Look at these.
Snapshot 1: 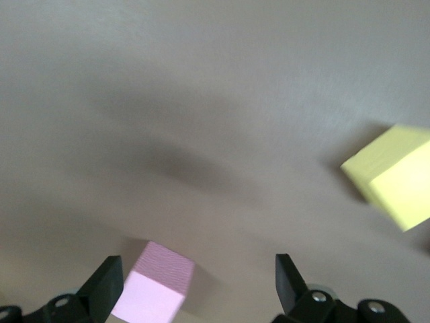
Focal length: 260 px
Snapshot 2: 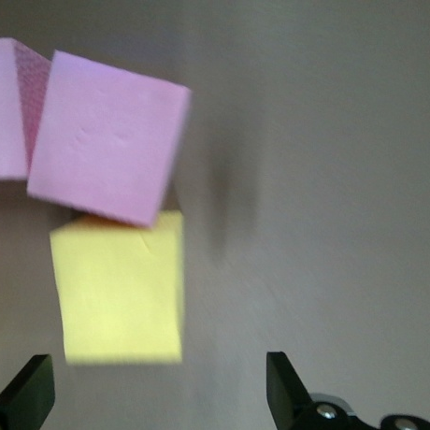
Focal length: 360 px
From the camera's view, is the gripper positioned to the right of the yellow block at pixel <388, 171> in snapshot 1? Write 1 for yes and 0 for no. 0
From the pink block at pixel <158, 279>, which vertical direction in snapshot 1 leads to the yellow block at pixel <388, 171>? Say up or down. Up.
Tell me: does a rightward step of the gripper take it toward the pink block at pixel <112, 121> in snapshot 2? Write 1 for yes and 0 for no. 0
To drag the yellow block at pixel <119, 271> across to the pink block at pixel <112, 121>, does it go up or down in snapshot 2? Up.
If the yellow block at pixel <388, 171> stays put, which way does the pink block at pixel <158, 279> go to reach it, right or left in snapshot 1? Right.
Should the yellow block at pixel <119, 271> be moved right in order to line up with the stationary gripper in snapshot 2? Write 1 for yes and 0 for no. 1
